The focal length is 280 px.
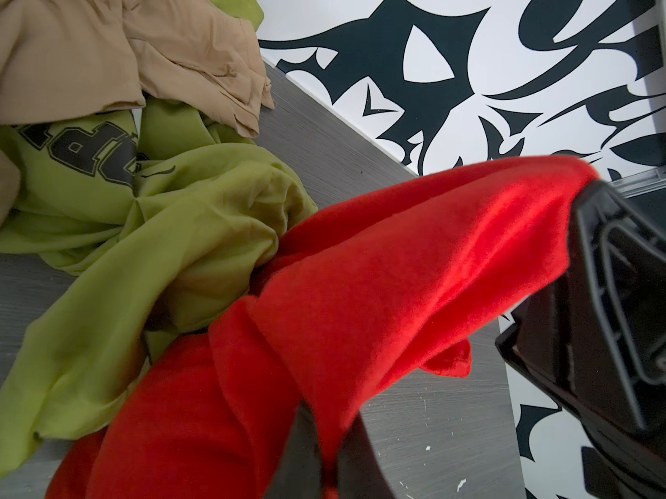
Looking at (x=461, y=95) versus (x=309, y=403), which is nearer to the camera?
(x=309, y=403)

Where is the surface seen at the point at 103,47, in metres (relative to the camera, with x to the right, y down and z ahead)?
(-0.173, -0.143, 0.200)

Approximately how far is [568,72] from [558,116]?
100mm

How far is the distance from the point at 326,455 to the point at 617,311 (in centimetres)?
11.3

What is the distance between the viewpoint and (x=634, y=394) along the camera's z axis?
10.6 centimetres

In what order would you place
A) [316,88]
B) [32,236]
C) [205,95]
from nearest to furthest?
[32,236], [205,95], [316,88]

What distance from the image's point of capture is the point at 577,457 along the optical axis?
674 millimetres

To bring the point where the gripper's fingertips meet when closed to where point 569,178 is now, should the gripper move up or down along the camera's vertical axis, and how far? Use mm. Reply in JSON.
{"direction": "up", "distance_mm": 71}

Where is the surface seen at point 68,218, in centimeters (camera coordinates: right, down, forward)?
(-18.3, -2.0, 18.5)

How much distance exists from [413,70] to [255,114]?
0.31m

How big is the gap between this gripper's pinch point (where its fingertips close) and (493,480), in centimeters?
70.5

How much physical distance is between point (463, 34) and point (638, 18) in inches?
9.46

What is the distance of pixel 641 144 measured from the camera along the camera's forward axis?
623 mm

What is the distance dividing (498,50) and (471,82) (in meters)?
0.06

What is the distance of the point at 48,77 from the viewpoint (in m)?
0.17

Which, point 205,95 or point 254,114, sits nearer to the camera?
point 205,95

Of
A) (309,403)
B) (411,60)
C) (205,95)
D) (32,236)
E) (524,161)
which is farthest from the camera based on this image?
(411,60)

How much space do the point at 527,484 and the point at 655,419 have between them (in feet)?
2.87

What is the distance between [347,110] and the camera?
0.54 meters

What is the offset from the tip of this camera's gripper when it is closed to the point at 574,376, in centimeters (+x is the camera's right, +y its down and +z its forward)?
(10.2, 0.0, 2.3)

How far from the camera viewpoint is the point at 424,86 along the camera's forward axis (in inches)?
19.69

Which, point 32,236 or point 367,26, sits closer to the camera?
point 32,236

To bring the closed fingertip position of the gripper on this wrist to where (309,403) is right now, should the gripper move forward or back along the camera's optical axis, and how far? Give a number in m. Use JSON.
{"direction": "back", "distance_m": 0.020}

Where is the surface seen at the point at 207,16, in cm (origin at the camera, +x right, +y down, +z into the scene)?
(-13.2, -22.8, 28.0)

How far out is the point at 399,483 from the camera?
414 millimetres

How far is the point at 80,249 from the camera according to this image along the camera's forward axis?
19.7 cm

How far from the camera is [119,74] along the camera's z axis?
19.8cm
